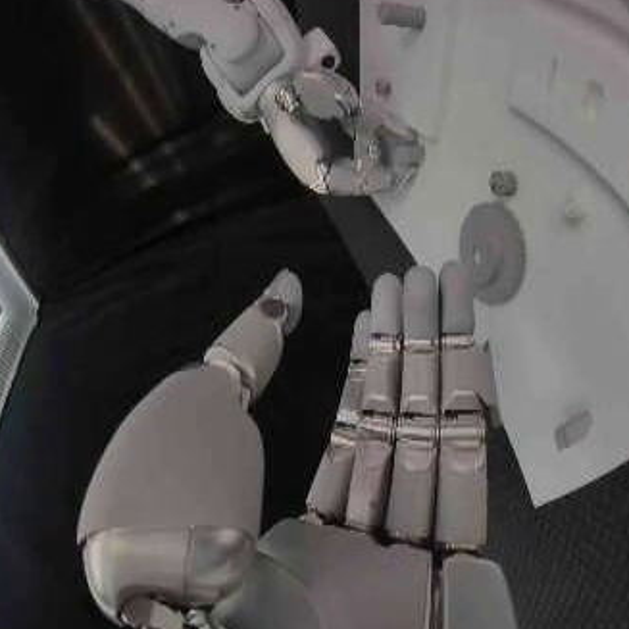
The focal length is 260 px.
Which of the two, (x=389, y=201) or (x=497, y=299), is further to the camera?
(x=389, y=201)

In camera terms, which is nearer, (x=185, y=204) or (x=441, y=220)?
(x=441, y=220)

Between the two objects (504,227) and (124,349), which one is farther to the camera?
(124,349)

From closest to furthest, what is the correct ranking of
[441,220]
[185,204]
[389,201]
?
[441,220], [389,201], [185,204]

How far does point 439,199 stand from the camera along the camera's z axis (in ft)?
0.679

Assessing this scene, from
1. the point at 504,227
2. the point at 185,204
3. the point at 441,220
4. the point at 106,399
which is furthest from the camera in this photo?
the point at 185,204

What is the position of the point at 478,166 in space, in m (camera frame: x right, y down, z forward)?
(0.110, -0.084, 0.153)

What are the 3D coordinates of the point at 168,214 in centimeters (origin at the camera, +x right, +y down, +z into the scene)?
(-69.7, -41.6, 113.8)

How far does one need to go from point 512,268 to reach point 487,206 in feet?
0.117

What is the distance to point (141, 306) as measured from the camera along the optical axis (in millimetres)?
977

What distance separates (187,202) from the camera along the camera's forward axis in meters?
1.135

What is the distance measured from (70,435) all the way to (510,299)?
117.2cm

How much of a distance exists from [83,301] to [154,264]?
48.5cm

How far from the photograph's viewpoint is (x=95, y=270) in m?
1.176

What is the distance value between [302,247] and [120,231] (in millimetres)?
947

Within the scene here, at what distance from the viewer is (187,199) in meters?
1.122

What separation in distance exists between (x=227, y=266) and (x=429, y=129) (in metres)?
0.965

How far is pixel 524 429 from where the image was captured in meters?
0.152

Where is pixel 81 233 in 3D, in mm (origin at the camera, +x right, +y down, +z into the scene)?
(-1170, -394, 1008)

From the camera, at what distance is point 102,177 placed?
2.870 feet

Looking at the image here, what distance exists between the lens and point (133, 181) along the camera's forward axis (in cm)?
95.9

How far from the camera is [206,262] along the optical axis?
1.080 metres

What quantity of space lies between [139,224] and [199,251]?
1.196 ft
